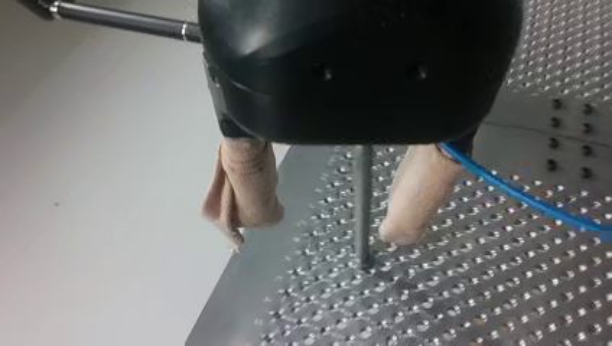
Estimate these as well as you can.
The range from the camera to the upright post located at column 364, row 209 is 31.0 centimeters.
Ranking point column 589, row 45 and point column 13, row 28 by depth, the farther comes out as point column 13, row 28.
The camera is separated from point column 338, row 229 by 40.2 centimeters.
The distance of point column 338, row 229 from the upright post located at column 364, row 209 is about 9.6 centimeters.
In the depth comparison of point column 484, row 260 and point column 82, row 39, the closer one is point column 484, row 260.
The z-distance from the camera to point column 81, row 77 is 142.3 centimeters.
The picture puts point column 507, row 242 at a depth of 38.1 centimeters.
